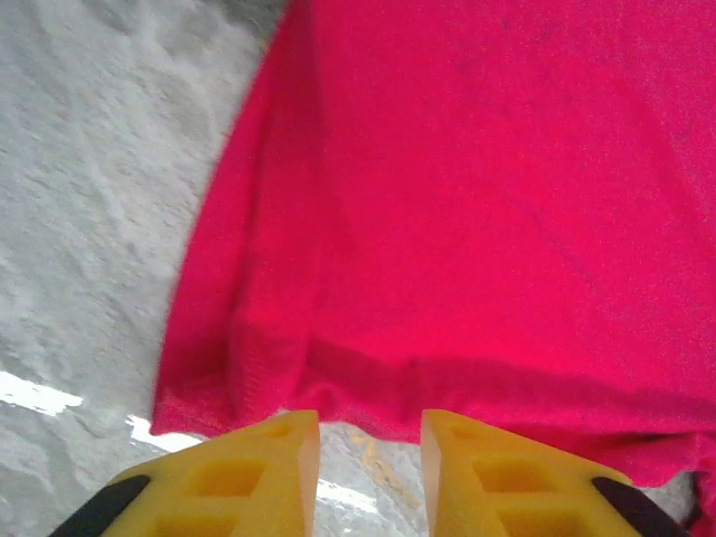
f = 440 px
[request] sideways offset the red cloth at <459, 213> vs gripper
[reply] 1.6 in right to line up with the red cloth at <459, 213>.
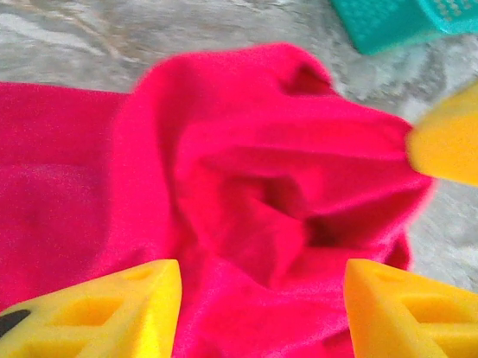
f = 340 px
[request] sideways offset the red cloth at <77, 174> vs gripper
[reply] 4.6 in left to line up with the red cloth at <77, 174>.
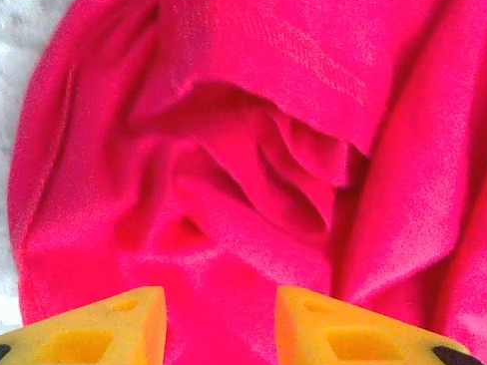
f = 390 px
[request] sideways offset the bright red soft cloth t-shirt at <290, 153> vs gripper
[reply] 0.9 in right to line up with the bright red soft cloth t-shirt at <290, 153>.
